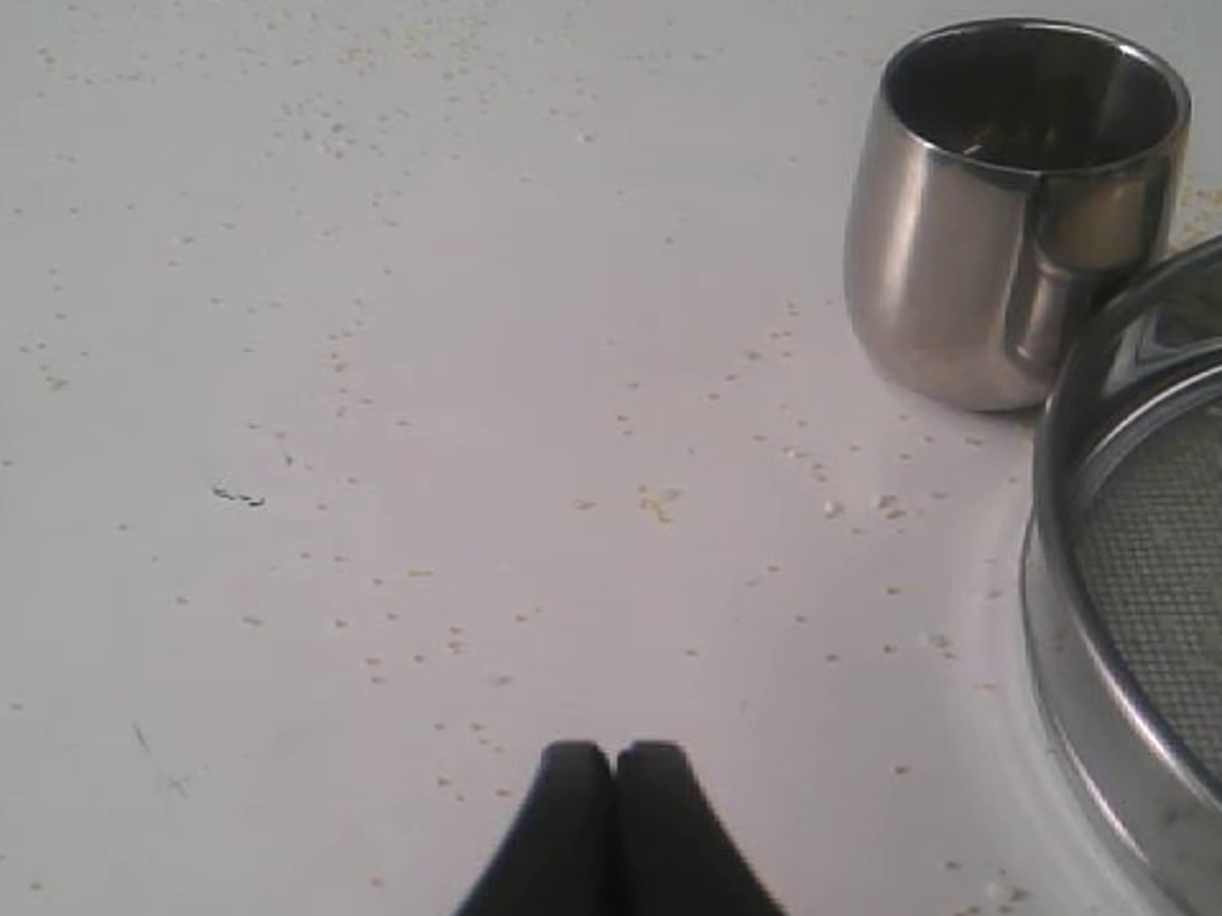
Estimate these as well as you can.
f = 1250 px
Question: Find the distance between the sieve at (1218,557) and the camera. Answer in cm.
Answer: 29.1 cm

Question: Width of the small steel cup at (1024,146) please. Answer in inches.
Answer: 2.8 in

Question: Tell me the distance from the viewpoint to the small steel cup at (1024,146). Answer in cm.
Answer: 32.2 cm

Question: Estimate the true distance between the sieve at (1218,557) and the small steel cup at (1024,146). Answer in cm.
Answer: 11.3 cm

